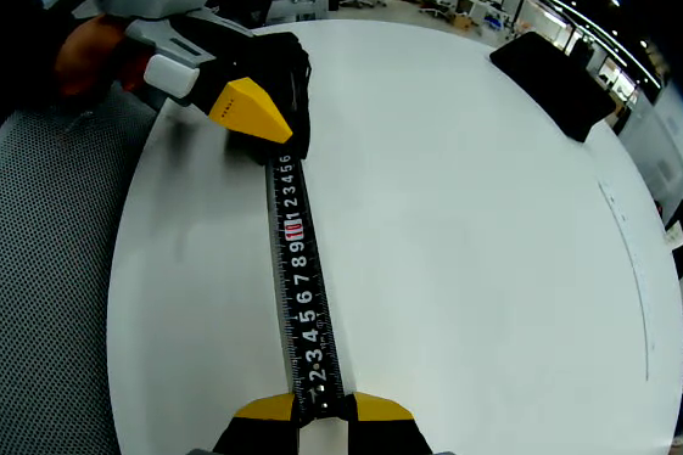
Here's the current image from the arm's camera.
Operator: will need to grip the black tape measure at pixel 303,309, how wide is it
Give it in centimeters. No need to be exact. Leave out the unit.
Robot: 2
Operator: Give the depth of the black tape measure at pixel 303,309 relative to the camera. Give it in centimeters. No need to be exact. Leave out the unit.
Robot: 12
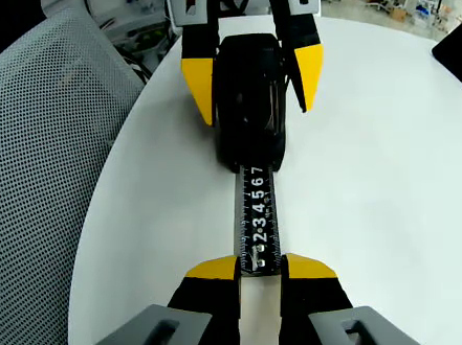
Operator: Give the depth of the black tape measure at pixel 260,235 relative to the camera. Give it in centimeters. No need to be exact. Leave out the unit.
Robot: 13
